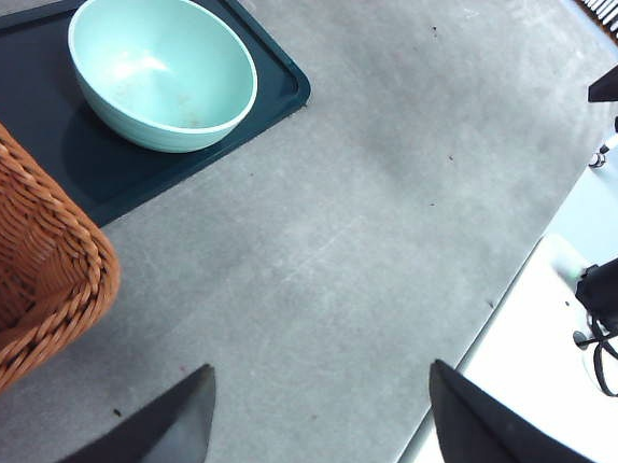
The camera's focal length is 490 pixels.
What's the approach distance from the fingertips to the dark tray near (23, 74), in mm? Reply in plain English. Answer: Counting only the direction the gripper points, the dark tray near (23, 74) is ahead of the jaw tips by 253 mm.
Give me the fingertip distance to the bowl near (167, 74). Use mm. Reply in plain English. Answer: The separation between the fingertips and the bowl near (167, 74) measures 336 mm.
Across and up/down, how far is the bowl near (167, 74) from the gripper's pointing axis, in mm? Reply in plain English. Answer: In gripper coordinates, pointing the fingers straight at the bowl near (167, 74) calls for a shift of 124 mm left and 72 mm up.
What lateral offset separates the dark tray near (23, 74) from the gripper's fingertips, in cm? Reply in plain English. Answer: To line the gripper up with the dark tray near (23, 74), it needs to move 20.7 cm left.
